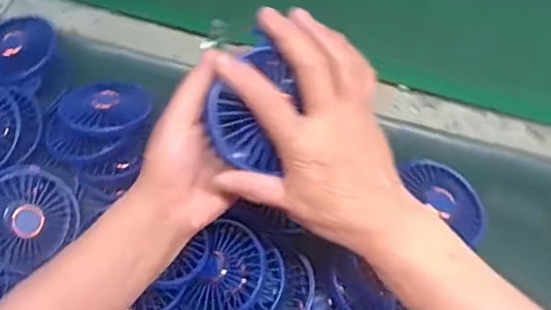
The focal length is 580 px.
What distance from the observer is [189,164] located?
39.5 cm

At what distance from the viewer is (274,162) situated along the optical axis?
0.406 meters

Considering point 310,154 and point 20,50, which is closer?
point 310,154

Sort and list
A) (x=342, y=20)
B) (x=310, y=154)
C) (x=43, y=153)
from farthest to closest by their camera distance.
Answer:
(x=342, y=20) → (x=43, y=153) → (x=310, y=154)

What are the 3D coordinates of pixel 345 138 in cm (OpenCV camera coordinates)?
(4.4, -1.1, 40.3)

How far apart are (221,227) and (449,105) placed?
0.264 metres

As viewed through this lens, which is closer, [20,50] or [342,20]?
[20,50]

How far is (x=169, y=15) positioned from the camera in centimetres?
61.1

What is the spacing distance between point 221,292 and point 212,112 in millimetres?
173

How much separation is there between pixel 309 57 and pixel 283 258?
18.2 cm

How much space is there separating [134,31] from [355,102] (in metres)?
0.303

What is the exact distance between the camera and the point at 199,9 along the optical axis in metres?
0.627

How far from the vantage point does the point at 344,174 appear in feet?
1.313

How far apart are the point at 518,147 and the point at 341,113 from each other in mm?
280

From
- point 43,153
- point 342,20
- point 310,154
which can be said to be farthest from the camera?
point 342,20

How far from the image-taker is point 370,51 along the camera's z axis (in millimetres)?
728

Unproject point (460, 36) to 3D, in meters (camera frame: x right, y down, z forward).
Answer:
(0.213, -0.141, 0.757)

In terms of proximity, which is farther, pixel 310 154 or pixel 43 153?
pixel 43 153

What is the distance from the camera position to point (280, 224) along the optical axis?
514 millimetres

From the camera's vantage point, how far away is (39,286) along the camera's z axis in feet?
1.253

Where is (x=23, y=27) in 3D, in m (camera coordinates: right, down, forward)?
(-0.255, -0.131, 0.556)

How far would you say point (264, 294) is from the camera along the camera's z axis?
492 mm

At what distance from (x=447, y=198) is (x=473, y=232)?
1.50 inches
